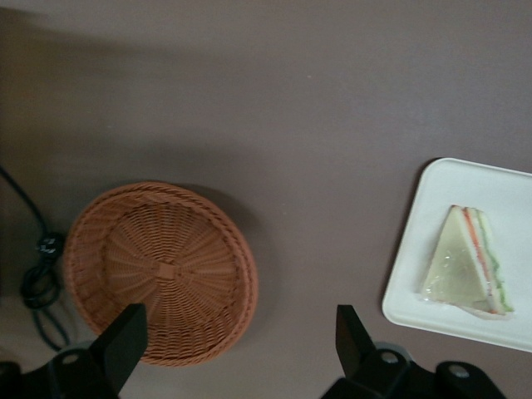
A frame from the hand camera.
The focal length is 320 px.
Moving straight along its axis, the tool tip reaches the level of the basket at column 162, row 270 after 33 cm.
The lateral offset of the basket at column 162, row 270 from the gripper fingertips is 15 cm left.
